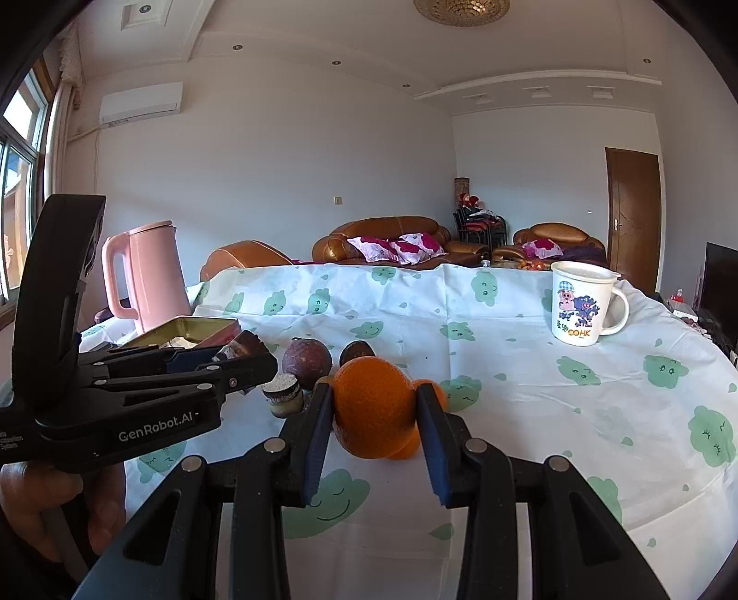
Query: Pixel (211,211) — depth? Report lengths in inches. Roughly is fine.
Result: About 82 in.
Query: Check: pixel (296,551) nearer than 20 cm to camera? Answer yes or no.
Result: Yes
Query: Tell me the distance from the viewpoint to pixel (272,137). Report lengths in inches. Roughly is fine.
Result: About 90 in.
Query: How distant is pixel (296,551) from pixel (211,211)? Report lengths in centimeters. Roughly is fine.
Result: approx 265 cm
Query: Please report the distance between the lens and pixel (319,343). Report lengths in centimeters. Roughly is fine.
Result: It's 27 cm away.
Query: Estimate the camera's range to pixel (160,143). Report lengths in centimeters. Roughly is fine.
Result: Roughly 158 cm.
